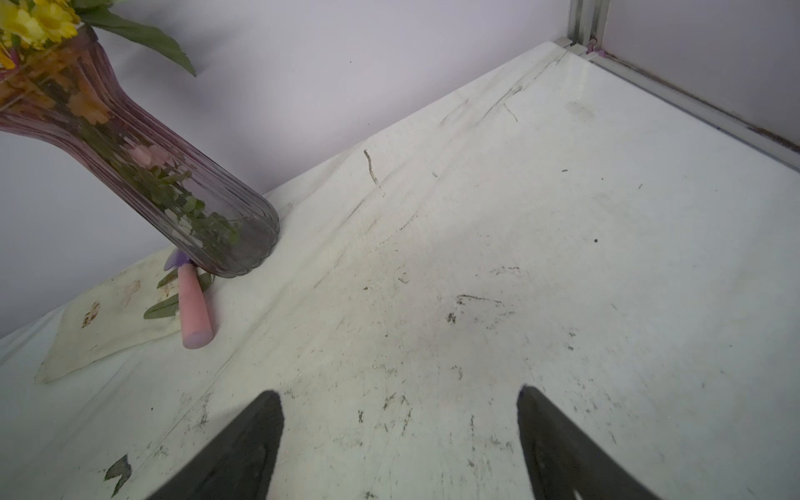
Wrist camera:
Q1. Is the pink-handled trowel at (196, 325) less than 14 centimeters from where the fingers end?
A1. No.

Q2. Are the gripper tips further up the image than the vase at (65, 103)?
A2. No.

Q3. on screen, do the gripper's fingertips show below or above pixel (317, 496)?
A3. Above.

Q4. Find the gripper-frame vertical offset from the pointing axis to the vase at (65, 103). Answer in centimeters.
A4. Up by 8.0 centimeters.

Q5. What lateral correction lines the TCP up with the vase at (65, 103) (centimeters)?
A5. Left by 22.5 centimeters.

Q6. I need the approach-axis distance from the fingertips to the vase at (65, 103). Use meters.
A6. About 0.153 meters.

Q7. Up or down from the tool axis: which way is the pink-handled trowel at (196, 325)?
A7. Down.

